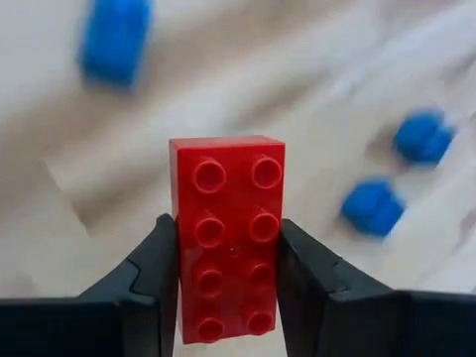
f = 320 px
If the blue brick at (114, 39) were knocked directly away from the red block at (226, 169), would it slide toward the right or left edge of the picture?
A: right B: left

B

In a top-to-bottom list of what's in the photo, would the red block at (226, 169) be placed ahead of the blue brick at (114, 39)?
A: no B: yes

A

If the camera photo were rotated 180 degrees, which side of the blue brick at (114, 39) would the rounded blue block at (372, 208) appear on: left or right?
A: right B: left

B

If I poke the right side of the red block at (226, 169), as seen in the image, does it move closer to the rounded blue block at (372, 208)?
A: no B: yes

A

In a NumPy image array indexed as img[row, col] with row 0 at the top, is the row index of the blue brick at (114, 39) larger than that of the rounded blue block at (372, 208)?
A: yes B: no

B

